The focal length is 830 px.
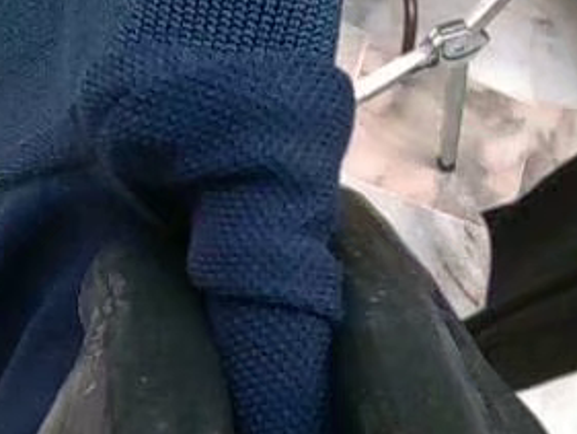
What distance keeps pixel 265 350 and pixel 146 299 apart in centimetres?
1.1

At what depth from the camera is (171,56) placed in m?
0.073

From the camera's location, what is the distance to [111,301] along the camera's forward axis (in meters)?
0.067

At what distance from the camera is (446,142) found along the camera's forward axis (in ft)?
4.120

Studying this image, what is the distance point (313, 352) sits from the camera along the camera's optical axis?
65 mm

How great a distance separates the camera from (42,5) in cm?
12.0

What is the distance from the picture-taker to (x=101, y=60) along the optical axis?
3.04 inches

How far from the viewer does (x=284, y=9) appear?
7.7 centimetres

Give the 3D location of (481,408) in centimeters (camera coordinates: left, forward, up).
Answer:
(-1.4, 6.2, -1.4)

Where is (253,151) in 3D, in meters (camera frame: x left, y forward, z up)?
(0.003, 0.070, 0.005)

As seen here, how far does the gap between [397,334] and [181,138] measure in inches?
0.94

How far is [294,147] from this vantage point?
7.1 cm

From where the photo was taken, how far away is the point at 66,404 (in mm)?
61

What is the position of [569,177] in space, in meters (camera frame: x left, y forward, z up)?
(-0.297, 0.947, 0.038)
